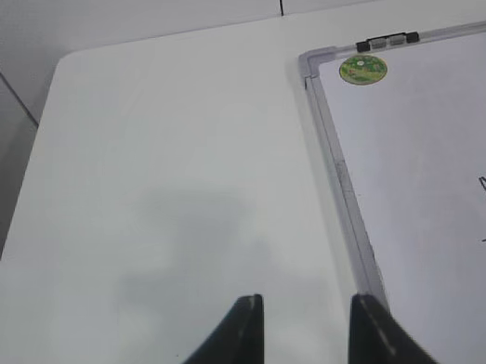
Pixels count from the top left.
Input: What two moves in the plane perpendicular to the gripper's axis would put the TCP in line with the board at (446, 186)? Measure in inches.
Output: right: 5.5 and down: 2.5
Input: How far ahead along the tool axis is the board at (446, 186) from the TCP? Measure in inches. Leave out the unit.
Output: 12.6
